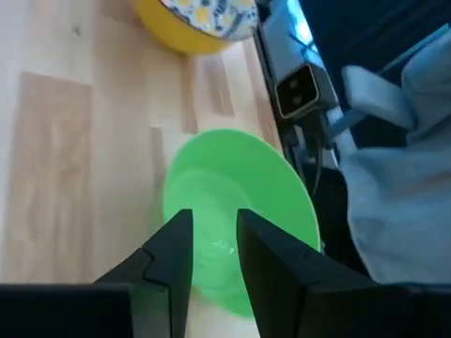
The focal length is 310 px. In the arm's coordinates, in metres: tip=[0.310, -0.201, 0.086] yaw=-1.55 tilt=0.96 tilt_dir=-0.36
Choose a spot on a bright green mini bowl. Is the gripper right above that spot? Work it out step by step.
Bright green mini bowl: pixel (264, 188)
Going straight down, the gripper lands at: (133, 273)
Gap right in the picture ≈ 0.090 m
Gap up in the picture ≈ 0.067 m
Picture right, in the arm's axes = (cos(yaw), sin(yaw)) = (cos(-1.55), sin(-1.55)) = (0.021, -1.000)
Picture up, in the arm's axes = (-sin(yaw), cos(yaw)) = (1.000, 0.021)
Move = gap right × picture right + gap up × picture up = 0.090 × (0.021, -1.000) + 0.067 × (1.000, 0.021) = (0.069, -0.089) m
New position = tip + move = (0.310, -0.201) + (0.069, -0.089) = (0.379, -0.290) m
Length of the move = √(0.069² + (-0.089)²) = 0.113 m
Lined up (within 0.02 m)? 0.113 ≥ 0.02, so no
